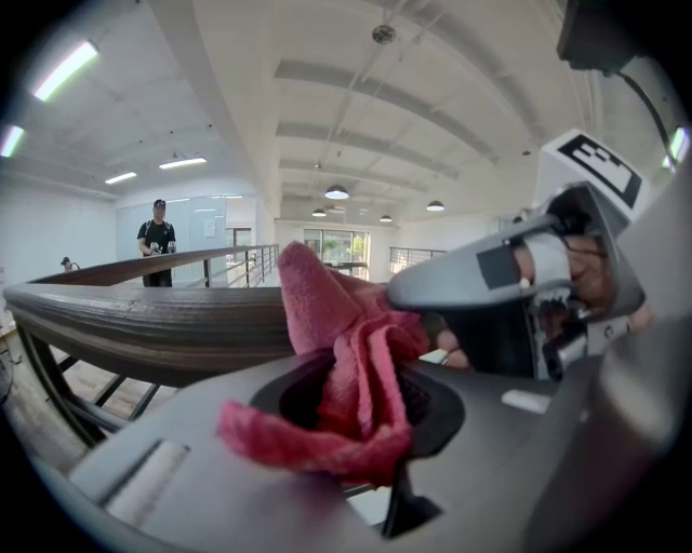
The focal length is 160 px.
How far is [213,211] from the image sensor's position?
3291 millimetres

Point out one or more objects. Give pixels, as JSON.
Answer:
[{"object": "handrail", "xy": [142, 319]}, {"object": "cloth", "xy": [351, 367]}]

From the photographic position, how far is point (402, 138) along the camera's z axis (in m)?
3.106

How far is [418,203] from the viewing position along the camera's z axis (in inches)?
242.88

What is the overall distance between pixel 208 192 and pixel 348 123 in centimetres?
385.7

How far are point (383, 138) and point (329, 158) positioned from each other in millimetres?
1579

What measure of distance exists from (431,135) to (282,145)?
11.519 feet

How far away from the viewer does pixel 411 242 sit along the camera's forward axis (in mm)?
6949

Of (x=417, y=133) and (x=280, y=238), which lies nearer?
(x=417, y=133)

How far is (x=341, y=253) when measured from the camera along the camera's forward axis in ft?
25.912

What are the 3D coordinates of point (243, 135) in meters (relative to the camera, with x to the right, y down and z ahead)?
(-1.053, -1.341, 1.182)

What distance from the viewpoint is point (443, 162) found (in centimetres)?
383.8

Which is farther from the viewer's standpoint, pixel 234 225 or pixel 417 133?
pixel 234 225

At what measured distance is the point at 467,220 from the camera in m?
4.418

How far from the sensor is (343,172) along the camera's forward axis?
4527 millimetres

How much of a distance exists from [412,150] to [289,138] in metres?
3.089

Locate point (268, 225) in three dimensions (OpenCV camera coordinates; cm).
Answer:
(-266.3, -144.6, 499.9)

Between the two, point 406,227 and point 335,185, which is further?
point 406,227
